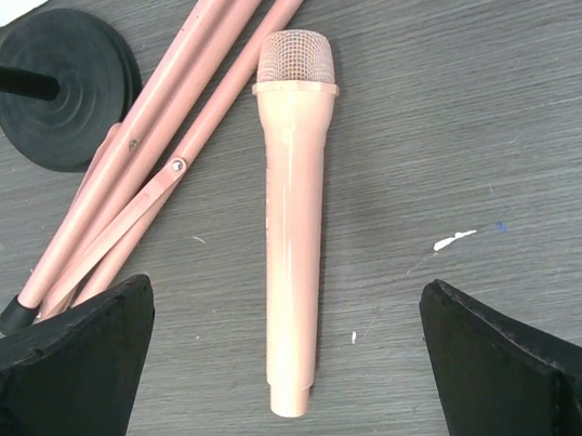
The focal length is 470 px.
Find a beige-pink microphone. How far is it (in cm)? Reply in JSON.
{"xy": [295, 89], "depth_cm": 25.0}
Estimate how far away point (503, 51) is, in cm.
26.7
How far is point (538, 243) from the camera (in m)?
0.275
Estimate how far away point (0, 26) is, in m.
0.332
